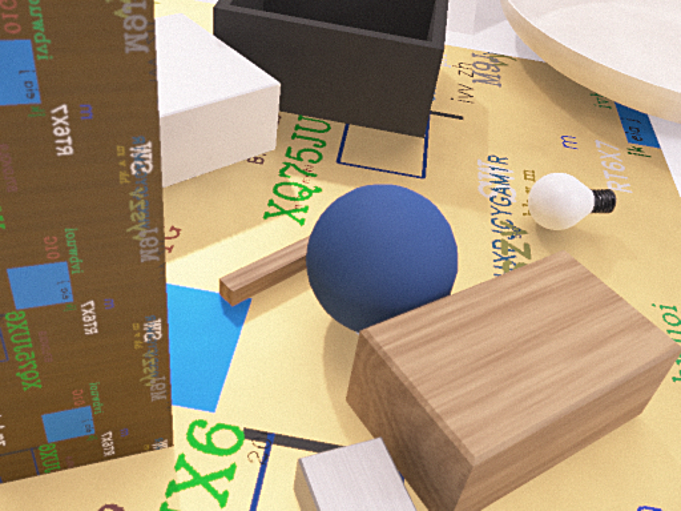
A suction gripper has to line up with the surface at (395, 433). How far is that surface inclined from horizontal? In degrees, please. 90 deg
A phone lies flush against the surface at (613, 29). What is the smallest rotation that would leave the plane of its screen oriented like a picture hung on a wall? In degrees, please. 90 deg
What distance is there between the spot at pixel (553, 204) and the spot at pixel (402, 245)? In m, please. 0.117 metres
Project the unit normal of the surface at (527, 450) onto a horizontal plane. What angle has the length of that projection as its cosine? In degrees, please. 0 deg
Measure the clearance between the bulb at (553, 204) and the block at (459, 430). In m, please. 0.055 metres
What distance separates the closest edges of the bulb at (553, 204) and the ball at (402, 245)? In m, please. 0.074 metres
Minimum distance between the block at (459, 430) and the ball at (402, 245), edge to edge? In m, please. 0.004 metres
